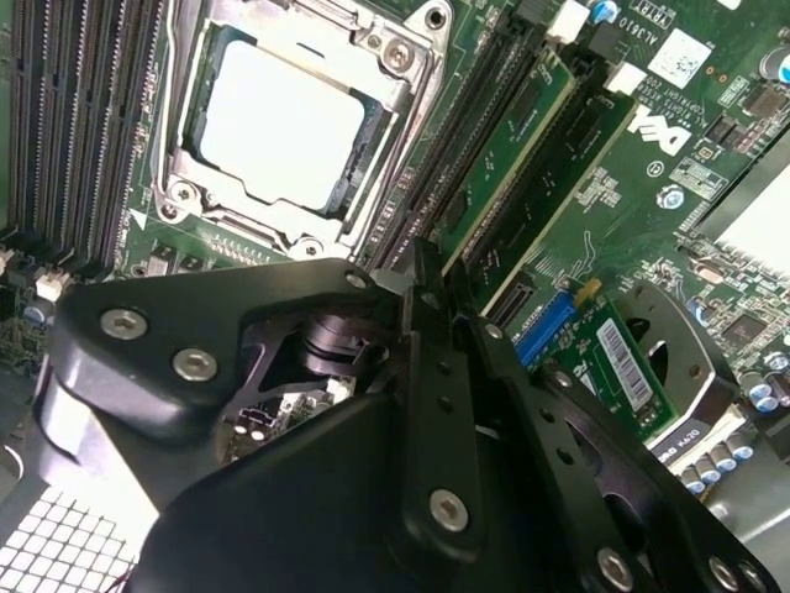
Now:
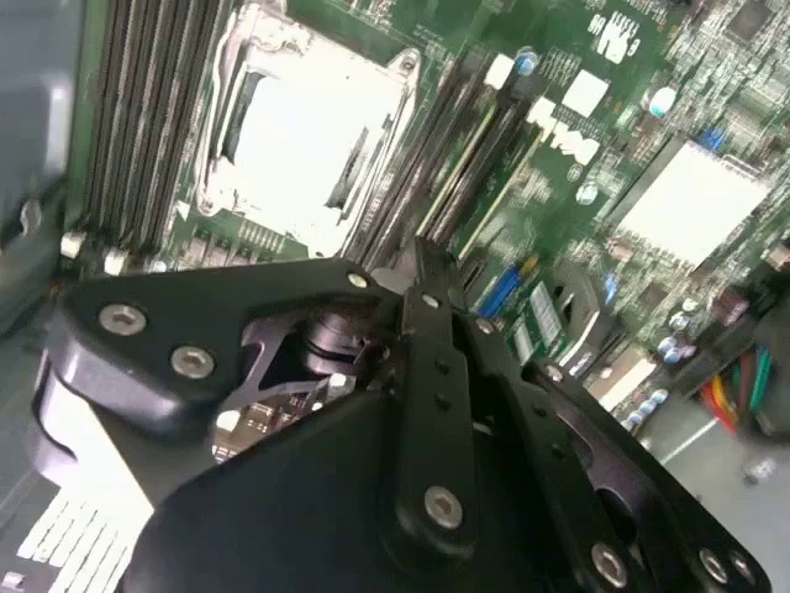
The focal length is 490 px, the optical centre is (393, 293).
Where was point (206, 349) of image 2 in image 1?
on the gripper
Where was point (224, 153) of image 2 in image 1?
[186, 144]
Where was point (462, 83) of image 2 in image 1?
[512, 40]
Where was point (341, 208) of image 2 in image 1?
[343, 215]
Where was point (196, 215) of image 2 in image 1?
[157, 222]
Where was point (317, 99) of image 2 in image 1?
[310, 66]
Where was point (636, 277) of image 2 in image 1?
[726, 303]
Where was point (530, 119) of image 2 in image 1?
[610, 90]
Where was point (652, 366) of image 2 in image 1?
[740, 419]
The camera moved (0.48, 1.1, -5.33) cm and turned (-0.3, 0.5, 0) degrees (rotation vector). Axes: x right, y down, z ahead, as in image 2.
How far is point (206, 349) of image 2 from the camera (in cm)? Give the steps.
Same point in image 1: it moves with the camera, so can't triangulate
Depth by eye ≈ 7.3 cm
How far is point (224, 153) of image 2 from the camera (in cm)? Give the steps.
Same point in image 1: (186, 144)
Lens distortion: small
Corrected for the turn = (186, 144) rotated by (0.3, -0.5, 0) degrees = (181, 141)
Shift in x = 181 - 224 = -43 px
Pixels from centre = 181 - 393 = -212 px
Depth = (focal length * move right - pixels from centre * move ahead) / shift = (490 * 0.48 - (-212) * (-5.33)) / (-43) = (235.2 - 1129.96) / (-43) = -894.76 / (-43) = 20.8 cm
